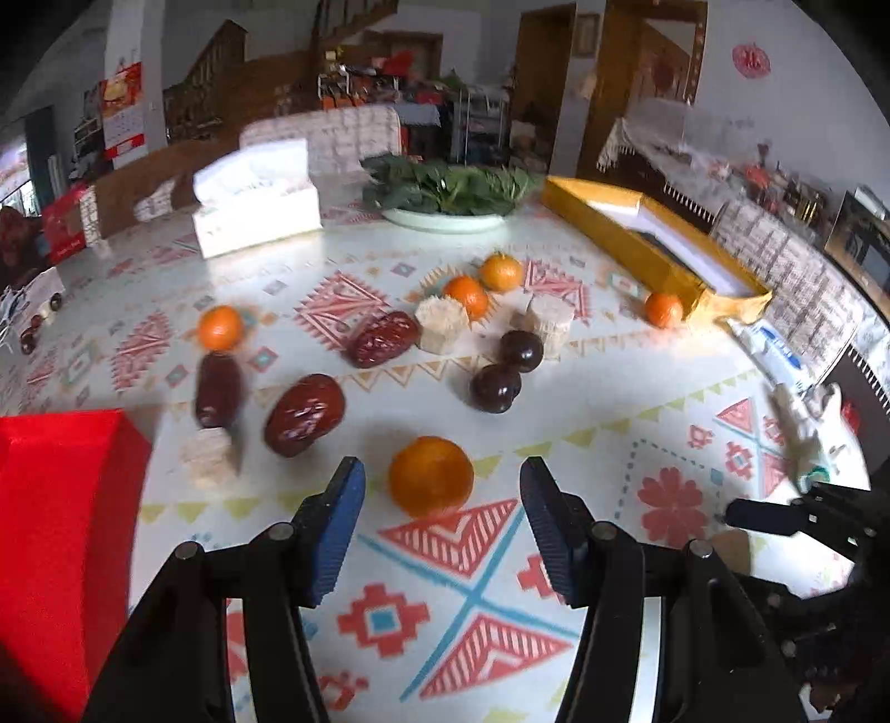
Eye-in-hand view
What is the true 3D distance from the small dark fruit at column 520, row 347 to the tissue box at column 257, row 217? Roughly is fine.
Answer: 29cm
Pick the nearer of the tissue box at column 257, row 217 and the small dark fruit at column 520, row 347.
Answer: the small dark fruit
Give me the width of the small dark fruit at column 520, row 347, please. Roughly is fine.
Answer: 3cm
